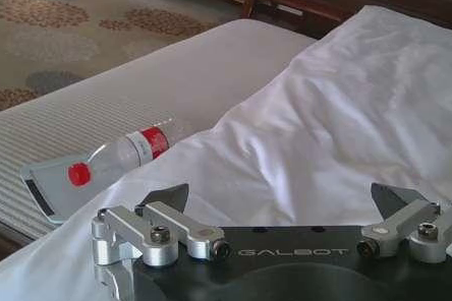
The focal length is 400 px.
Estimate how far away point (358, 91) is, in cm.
68.9
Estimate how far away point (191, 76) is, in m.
1.036
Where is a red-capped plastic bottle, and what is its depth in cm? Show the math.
Pixel: (120, 156)
Edge pixels: (73, 184), (180, 121)
Apparent span = sqrt((180 - 73)^2 + (184 - 121)^2) = 124 px
Actual span: about 20.2 cm
Depth = focal length * actual span / apparent span = 400 * 20.2 / 124 = 65.2 cm
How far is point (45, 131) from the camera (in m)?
0.691
